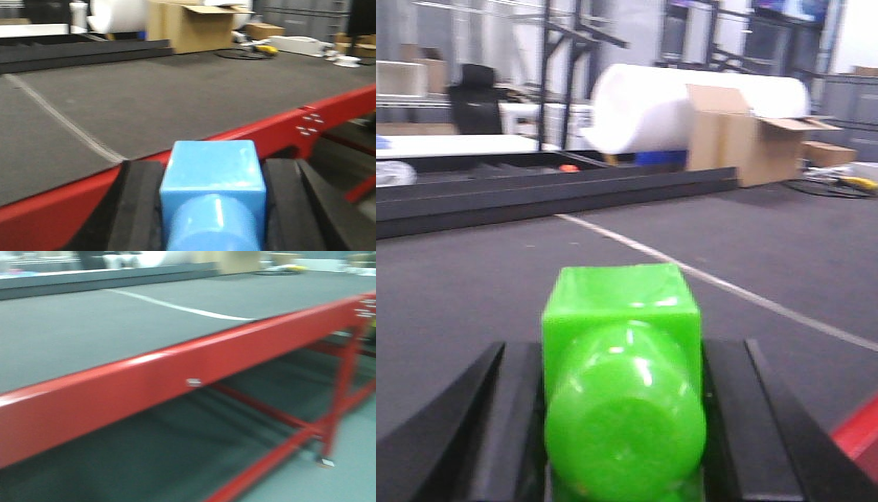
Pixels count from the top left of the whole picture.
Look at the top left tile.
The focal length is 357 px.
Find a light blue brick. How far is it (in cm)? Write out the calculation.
Pixel: (211, 189)
Edge pixels: (162, 208), (267, 206)
Span in pixels = sqrt((267 - 162)^2 + (208 - 206)^2) = 105 px
Real span ≈ 2.9 cm
Distance from the camera = focal length * real span / span in pixels = 357 * 2.9 / 105 = 9.9 cm
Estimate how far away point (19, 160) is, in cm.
71.2
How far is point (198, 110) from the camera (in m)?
1.041
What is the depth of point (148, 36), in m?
1.889
